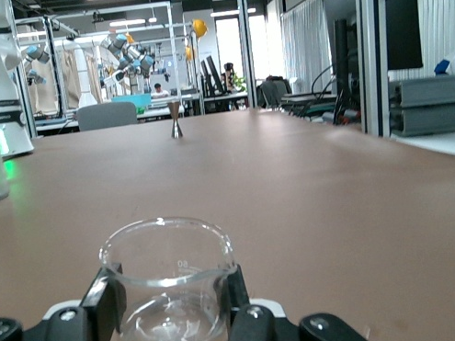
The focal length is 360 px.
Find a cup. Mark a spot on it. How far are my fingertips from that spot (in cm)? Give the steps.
Where the fingertips would meet: at (171, 279), depth ≈ 16.4 cm
Cup: at (177, 263), depth ≈ 16.3 cm
Forward = object depth − fingertip depth = 16.3 − 16.4 = -0.1 cm
Right of the fingertips ≈ 0.3 cm
Down from the fingertips ≈ -0.8 cm
Distance = √(forward² + right² + down²) = √((-0.1)² + 0.3² + (-0.8)²) = 0.9 cm
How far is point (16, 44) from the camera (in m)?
1.169
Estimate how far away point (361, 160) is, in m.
0.586
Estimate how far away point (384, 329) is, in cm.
21.1
